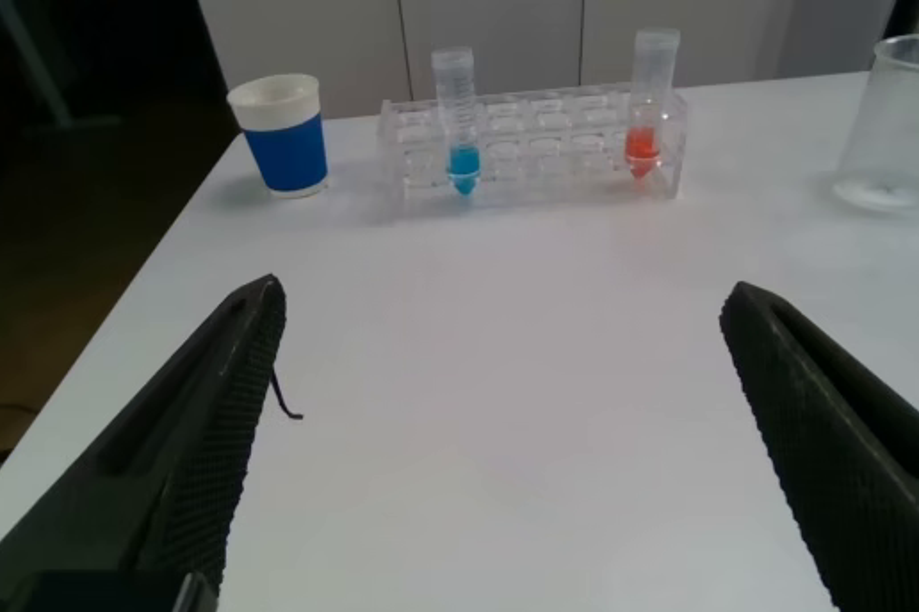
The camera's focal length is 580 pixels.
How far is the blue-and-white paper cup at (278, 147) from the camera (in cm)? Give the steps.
Actual span ≈ 10.5 cm
Edge pixels: (271, 77), (284, 196)
Apparent span = √((284 − 271)² + (196 − 77)²) = 120 px
Distance = focal length × actual span / apparent span = 580 × 10.5 / 120 = 50.8 cm
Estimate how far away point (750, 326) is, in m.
0.106
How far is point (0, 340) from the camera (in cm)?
166.8
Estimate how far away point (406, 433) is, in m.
0.311
